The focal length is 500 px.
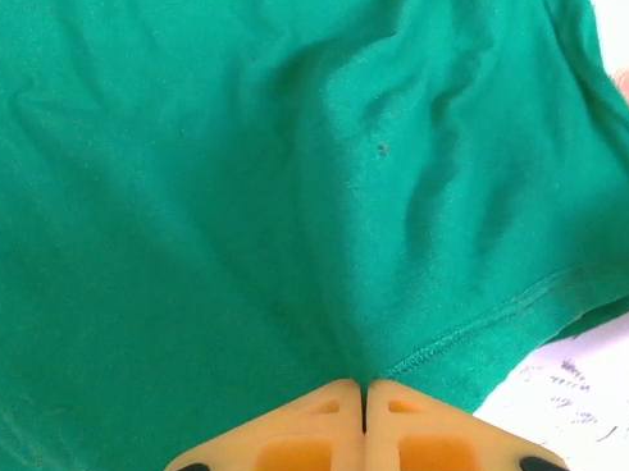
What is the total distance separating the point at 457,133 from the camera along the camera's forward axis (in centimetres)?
26.0

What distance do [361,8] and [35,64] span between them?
16.8 cm

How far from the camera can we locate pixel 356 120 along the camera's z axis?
241mm

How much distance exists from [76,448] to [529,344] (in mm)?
205

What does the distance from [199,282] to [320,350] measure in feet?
0.20

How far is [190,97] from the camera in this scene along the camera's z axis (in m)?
0.25

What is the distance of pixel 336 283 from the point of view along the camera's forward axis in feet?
0.74

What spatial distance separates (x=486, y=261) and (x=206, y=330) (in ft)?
0.45

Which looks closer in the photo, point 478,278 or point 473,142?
point 478,278

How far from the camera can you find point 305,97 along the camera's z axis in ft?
0.81

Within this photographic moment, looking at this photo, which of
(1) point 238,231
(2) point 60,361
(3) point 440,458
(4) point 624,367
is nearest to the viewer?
(3) point 440,458

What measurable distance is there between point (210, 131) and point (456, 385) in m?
0.17

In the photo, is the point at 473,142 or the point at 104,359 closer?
the point at 104,359

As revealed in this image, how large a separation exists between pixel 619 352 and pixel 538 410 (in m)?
0.06

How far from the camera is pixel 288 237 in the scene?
0.24m

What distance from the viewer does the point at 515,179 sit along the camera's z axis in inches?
10.38

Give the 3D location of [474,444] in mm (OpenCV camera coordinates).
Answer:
(22, 29, 68)

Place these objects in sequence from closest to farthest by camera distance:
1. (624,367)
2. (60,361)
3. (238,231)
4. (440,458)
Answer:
1. (440,458)
2. (60,361)
3. (238,231)
4. (624,367)

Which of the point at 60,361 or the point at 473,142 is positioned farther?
the point at 473,142

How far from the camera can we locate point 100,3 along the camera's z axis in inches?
10.04

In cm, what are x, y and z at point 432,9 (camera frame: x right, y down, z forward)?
(6.8, -13.0, 27.9)

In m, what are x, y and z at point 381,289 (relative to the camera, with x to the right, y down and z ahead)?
(0.030, 0.025, 0.225)

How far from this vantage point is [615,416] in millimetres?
250
